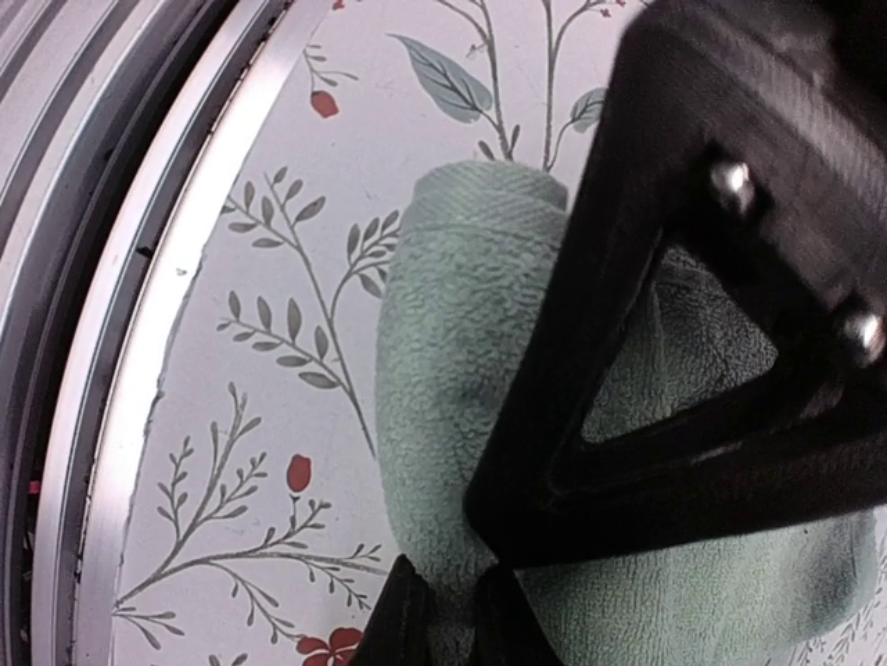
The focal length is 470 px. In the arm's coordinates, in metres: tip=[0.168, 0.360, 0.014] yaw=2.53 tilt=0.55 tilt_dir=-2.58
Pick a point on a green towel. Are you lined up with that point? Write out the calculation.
Green towel: pixel (728, 602)
Spot straight below the gripper: (442, 554)
Gap right in the picture ≈ 0.086 m
Gap up in the picture ≈ -0.032 m
Picture right, in the arm's axes = (cos(yaw), sin(yaw)) = (cos(2.53), sin(2.53)) = (-0.819, 0.574)
Picture up, in the arm's axes = (-sin(yaw), cos(yaw)) = (-0.574, -0.819)
Move = gap right × picture right + gap up × picture up = 0.086 × (-0.819, 0.574) + (-0.032) × (-0.574, -0.819) = (-0.052, 0.076) m
Goal = tip + move = (0.168, 0.360) + (-0.052, 0.076) = (0.116, 0.436) m
Length of the move = √((-0.052)² + 0.076²) = 0.092 m
Lined up (within 0.02 m)? 0.092 ≥ 0.02, so no
